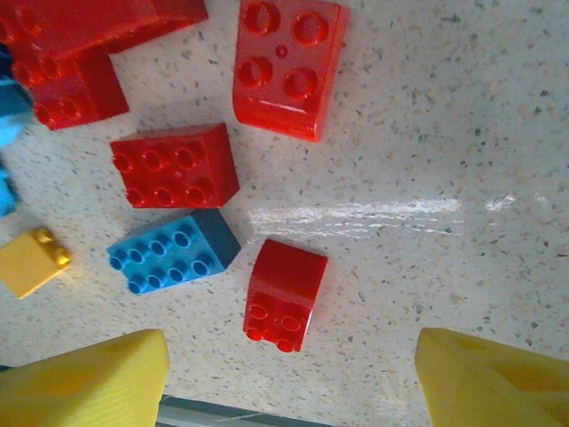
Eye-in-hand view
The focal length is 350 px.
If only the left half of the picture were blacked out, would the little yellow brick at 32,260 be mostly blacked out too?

yes

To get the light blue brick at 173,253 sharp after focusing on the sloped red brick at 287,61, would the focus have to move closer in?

no

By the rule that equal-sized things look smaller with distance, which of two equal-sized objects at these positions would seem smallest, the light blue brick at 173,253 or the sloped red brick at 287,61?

the light blue brick

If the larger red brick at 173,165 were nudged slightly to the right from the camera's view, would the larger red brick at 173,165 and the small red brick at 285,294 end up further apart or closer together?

closer together

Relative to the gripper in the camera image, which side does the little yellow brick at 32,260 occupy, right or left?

left

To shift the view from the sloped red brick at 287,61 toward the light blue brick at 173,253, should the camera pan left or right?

left

